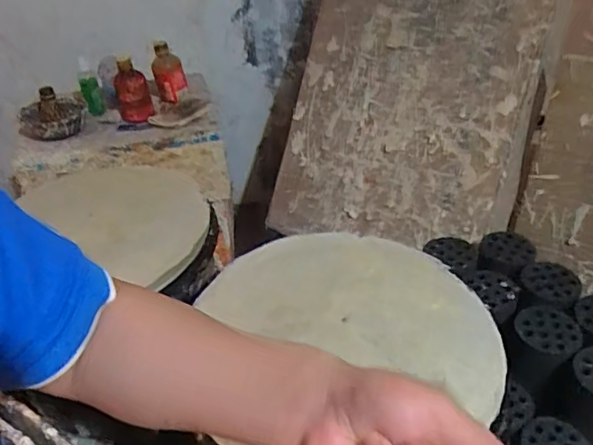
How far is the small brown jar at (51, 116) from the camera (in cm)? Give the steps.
Opposite edges: (18, 113), (85, 113)
Real size ≈ 14.0 cm
Apparent size = 85 − 18 = 67 px
Focal length ≈ 550 px
Depth = focal length × real size ÷ apparent size = 550 × 14.0 ÷ 67 = 114.9 cm
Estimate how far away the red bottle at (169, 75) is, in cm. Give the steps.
Opposite edges: (158, 41), (177, 102)
Real size ≈ 14.6 cm
Apparent size = √((177 − 158)² + (102 − 41)²) = 64 px
Depth = focal length × real size ÷ apparent size = 550 × 14.6 ÷ 64 = 125.5 cm
